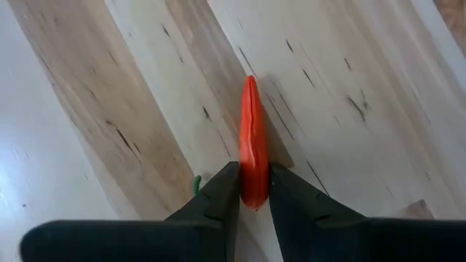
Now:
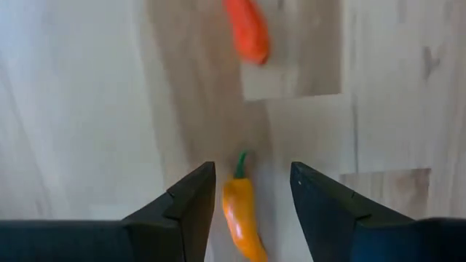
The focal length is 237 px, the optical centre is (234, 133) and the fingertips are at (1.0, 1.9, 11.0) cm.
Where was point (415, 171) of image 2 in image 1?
[411, 207]
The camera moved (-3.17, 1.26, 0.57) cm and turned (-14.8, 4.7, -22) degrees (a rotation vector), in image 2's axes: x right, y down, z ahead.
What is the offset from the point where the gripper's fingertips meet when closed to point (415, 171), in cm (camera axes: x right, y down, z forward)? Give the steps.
In image 1: (411, 207)
Lens distortion: small
Corrected for the turn = (411, 207) rotated by (14.8, -4.7, 22) degrees = (347, 192)
Parallax in x = 347 − 415 = -68 px
Pixels from centre = 347 − 234 = 113 px
Depth = (focal length × move right − pixels from centre × move ahead) / parallax = (237 × (-3.17) − 113 × 0.57) / (-68) = (-751.29 − 64.41) / (-68) = -815.7 / (-68) = 12.0 cm
Right of the camera ≈ 9.3 cm
Down from the camera ≈ 2.0 cm
Offset = (right, down, depth) − fingertips = (9.3, 2.0, 12.0) − (1.0, 1.9, 11.0) = (8.3, 0.1, 1.0) cm
Between the fingers? no
